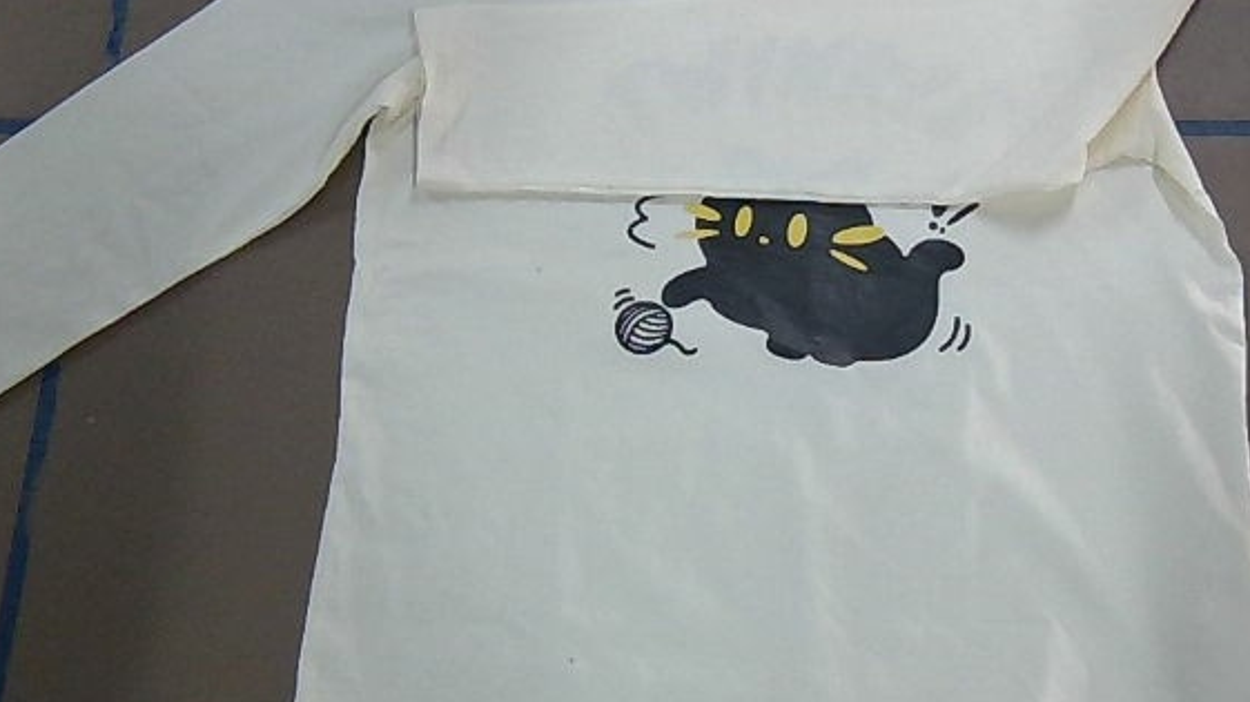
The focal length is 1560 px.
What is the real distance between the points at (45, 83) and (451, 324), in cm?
28.7
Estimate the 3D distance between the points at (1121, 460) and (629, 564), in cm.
26.5
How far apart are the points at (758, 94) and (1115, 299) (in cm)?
23.5
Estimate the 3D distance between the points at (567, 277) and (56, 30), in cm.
34.8
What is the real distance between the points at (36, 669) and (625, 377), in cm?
32.9
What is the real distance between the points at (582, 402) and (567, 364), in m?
0.024
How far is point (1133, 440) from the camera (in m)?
0.830
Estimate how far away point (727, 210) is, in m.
0.881
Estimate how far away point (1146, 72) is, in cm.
88.5
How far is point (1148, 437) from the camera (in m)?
0.829
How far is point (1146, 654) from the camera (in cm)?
79.2
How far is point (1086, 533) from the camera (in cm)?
81.0
